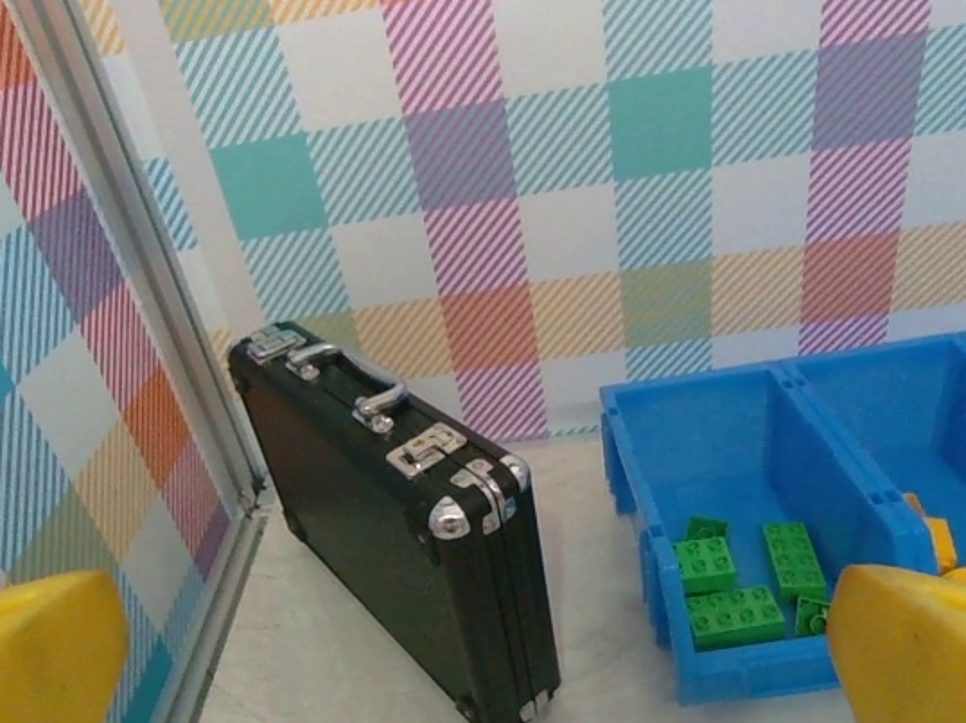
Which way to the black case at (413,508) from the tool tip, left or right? Left.
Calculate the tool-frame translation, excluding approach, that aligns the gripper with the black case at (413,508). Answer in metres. Move 0.030 m left and 0.170 m down.
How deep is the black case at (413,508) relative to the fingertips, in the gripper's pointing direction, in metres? Roughly 0.228 m ahead of the tips.
